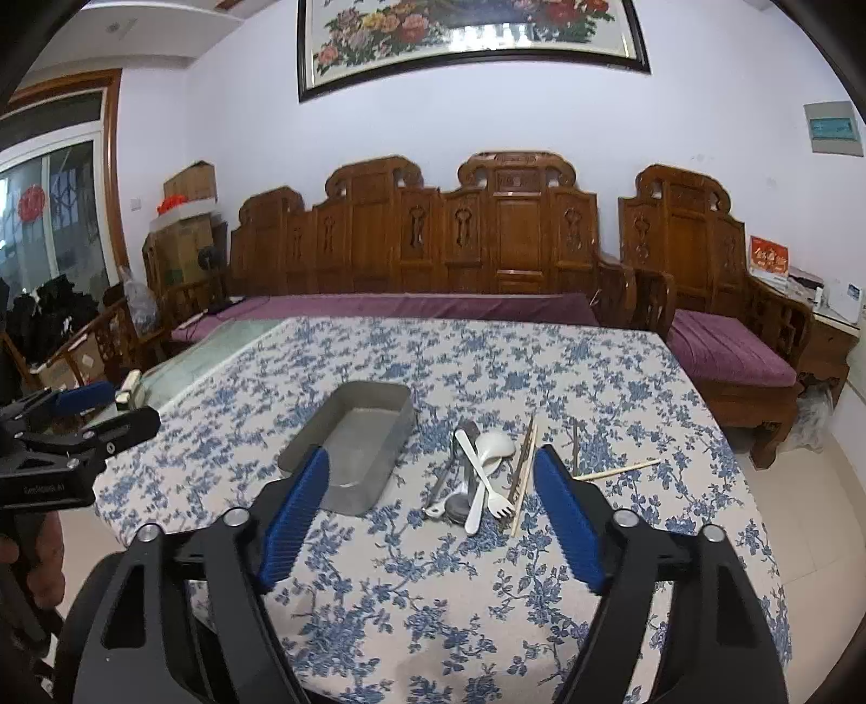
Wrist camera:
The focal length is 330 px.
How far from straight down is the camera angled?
64°

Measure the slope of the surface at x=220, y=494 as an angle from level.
0°

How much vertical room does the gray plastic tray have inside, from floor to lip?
49 millimeters

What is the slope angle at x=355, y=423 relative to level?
2°

